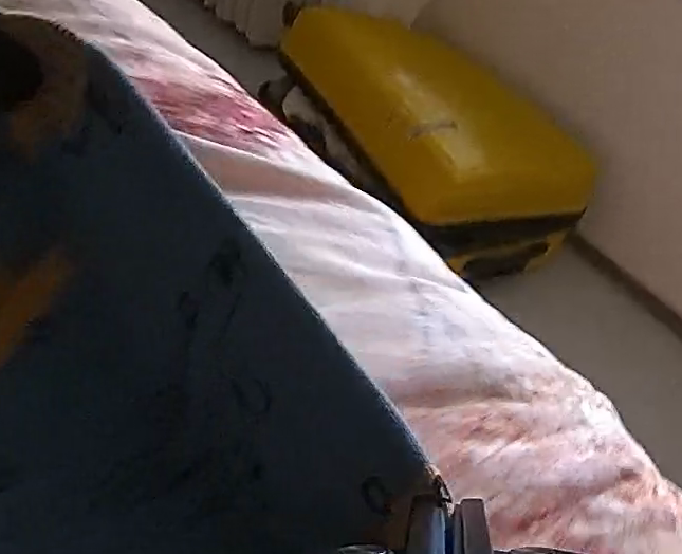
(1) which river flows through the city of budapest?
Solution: the danube flows through budapest.
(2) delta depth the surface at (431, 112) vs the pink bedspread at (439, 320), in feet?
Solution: 3.7ft
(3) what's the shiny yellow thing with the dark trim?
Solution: it looks like a hard-shell suitcase.
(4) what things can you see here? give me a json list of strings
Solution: ["suitcase", "bed covering", "dark blue fabric", "gripper", "wall", "floor"]
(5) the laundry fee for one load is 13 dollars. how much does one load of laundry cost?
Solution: 13 dollars
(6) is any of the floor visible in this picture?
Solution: yes, some of it is
